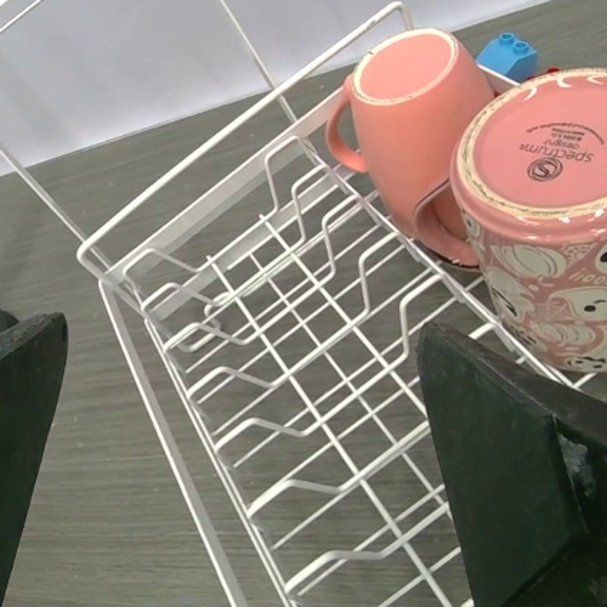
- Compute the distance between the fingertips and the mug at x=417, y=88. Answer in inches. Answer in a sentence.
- Measured at the fingertips, my distance to the mug at x=417, y=88 is 8.2in.
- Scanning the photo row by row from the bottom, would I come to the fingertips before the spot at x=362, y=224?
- Yes.
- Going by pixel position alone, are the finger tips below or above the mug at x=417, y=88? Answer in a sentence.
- In the photo, the finger tips are below the mug at x=417, y=88.
